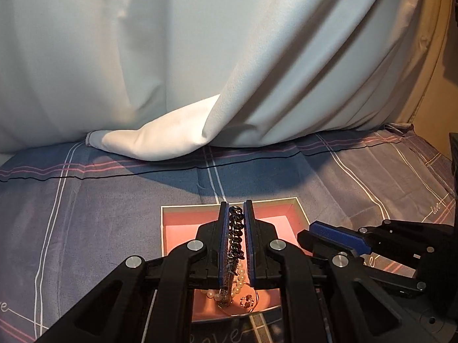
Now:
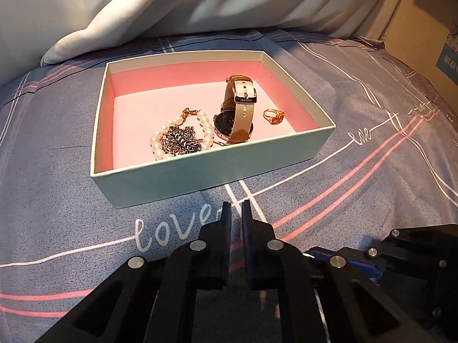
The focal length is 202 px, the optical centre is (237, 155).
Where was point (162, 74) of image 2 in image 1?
[208, 216]
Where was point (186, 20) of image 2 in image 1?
[230, 142]
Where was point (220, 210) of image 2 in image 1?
[243, 332]
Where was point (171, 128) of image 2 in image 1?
hidden
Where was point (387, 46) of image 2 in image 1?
[416, 127]
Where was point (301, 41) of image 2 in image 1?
[334, 150]
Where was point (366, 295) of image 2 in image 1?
on the gripper
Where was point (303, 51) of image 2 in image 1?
[334, 165]
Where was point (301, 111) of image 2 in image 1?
hidden
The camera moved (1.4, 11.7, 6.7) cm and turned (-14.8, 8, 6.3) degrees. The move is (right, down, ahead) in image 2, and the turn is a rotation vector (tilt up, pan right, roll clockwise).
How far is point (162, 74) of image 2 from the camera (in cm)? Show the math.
Same point in image 1: (208, 216)
Lens distortion: too large to triangulate
Depth ≈ 21.3 cm
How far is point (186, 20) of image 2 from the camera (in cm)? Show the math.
Same point in image 1: (230, 142)
Lens distortion: too large to triangulate
Depth ≈ 28.3 cm
